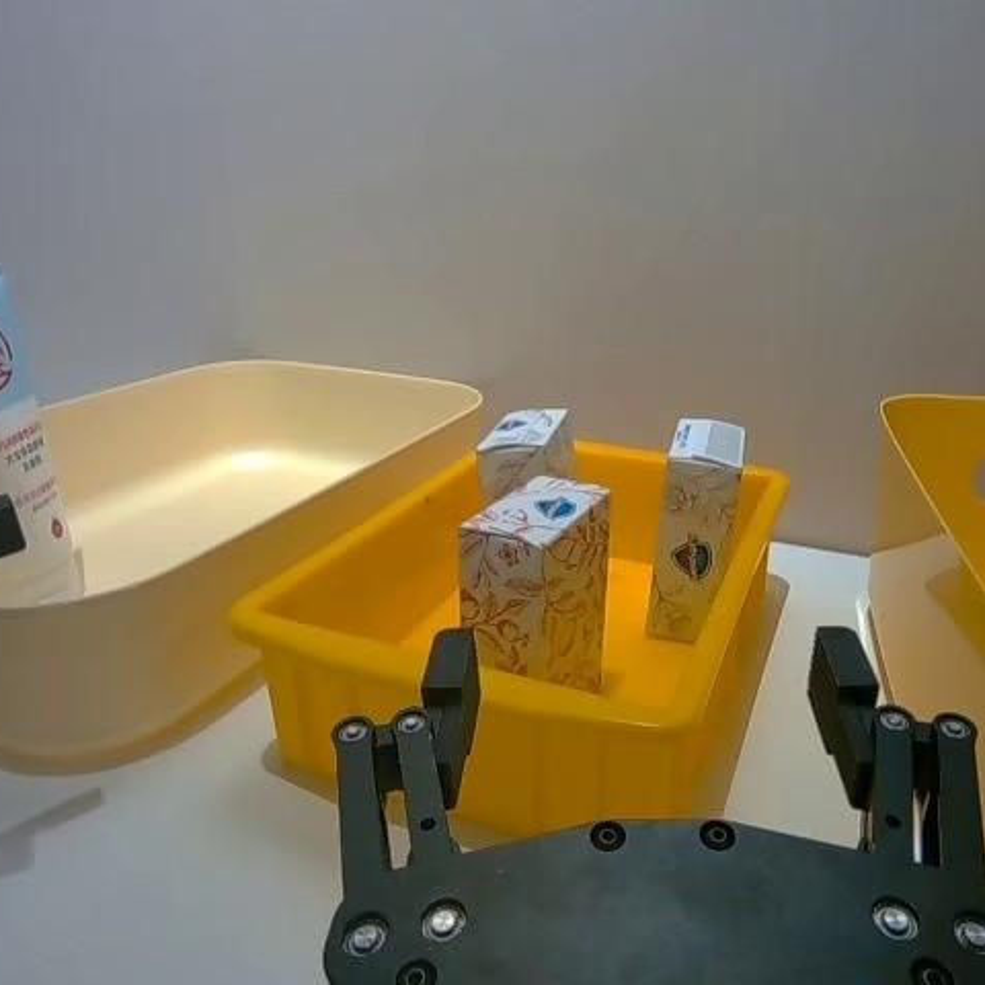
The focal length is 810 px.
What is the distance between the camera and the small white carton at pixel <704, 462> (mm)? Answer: ~371 mm
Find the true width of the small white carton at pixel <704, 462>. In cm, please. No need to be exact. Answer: ~3 cm
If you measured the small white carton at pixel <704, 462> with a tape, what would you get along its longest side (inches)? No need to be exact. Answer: ~4 in
